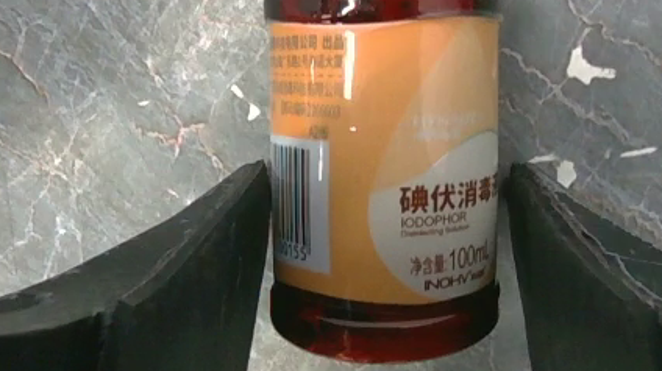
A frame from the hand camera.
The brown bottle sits 11.1 centimeters from the camera.
